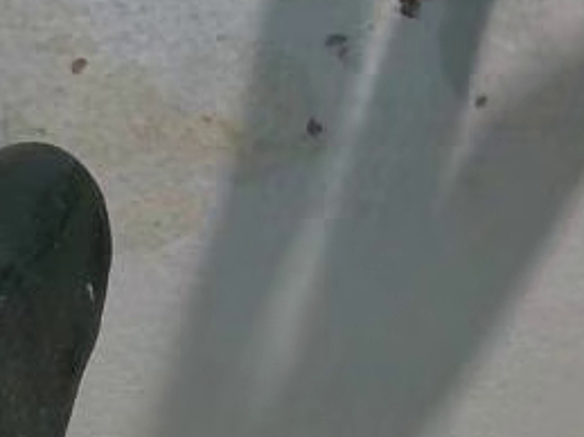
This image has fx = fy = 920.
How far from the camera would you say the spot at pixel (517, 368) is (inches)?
13.0 in

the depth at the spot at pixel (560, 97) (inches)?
10.8 in

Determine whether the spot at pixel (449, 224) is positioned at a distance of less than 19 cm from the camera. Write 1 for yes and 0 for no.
0

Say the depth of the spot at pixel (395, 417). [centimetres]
32.2 cm

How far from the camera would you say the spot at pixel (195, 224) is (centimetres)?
25.5 cm

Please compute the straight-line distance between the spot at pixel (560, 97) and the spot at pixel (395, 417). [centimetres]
12.5 cm

